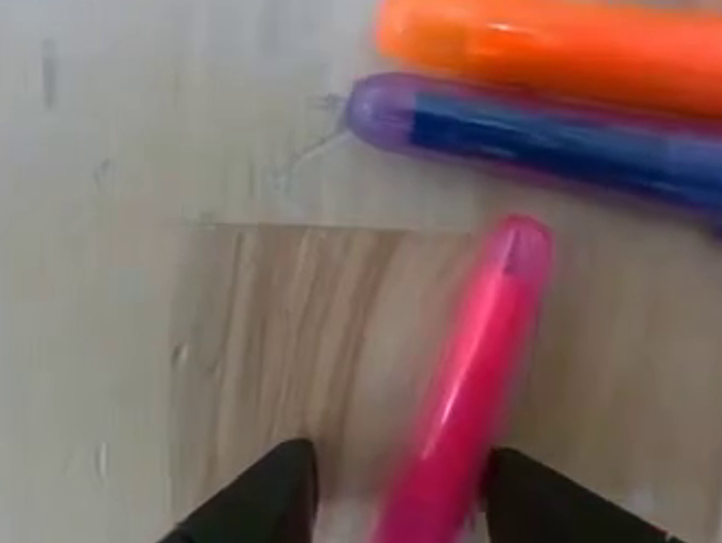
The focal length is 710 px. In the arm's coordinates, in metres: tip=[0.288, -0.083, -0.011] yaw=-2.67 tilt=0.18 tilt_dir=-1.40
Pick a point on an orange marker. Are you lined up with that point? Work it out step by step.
Orange marker: pixel (679, 62)
Spot straight below the gripper: (399, 476)
Error right in the picture ≈ 0.027 m
Error up in the picture ≈ 0.056 m
Picture right, in the arm's axes = (cos(yaw), sin(yaw)) = (cos(-2.67), sin(-2.67)) = (-0.891, -0.454)
Picture up, in the arm's axes = (-sin(yaw), cos(yaw)) = (0.454, -0.891)
Move = error right × picture right + error up × picture up = 0.027 × (-0.891, -0.454) + 0.056 × (0.454, -0.891) = (0.001, -0.062) m
Goal = tip + move = (0.288, -0.083) + (0.001, -0.062) = (0.289, -0.145) m
Length of the move = √(0.001² + (-0.062)²) = 0.062 m
Lined up (within 0.02 m)? 0.062 ≥ 0.02, so no
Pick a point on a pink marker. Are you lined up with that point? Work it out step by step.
Pink marker: pixel (456, 425)
Spot straight below the gripper: (399, 476)
Error right in the picture ≈ 0.004 m
Error up in the picture ≈ 0.014 m
Picture right, in the arm's axes = (cos(yaw), sin(yaw)) = (cos(-2.67), sin(-2.67)) = (-0.891, -0.454)
Picture up, in the arm's axes = (-sin(yaw), cos(yaw)) = (0.454, -0.891)
Move = error right × picture right + error up × picture up = 0.004 × (-0.891, -0.454) + 0.014 × (0.454, -0.891) = (0.003, -0.014) m
Goal = tip + move = (0.288, -0.083) + (0.003, -0.014) = (0.291, -0.097) m
Length of the move = √(0.003² + (-0.014)²) = 0.014 m
Lined up (within 0.02 m)? 0.014 < 0.02, so yes
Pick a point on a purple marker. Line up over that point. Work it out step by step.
Purple marker: pixel (679, 160)
Spot straight below the gripper: (399, 476)
Error right in the picture ≈ 0.028 m
Error up in the picture ≈ 0.045 m
Picture right, in the arm's axes = (cos(yaw), sin(yaw)) = (cos(-2.67), sin(-2.67)) = (-0.891, -0.454)
Picture up, in the arm's axes = (-sin(yaw), cos(yaw)) = (0.454, -0.891)
Move = error right × picture right + error up × picture up = 0.028 × (-0.891, -0.454) + 0.045 × (0.454, -0.891) = (-0.005, -0.053) m
Goal = tip + move = (0.288, -0.083) + (-0.005, -0.053) = (0.283, -0.136) m
Length of the move = √((-0.005)² + (-0.053)²) = 0.053 m
Lined up before the move (within 0.02 m)? 0.053 ≥ 0.02, so no
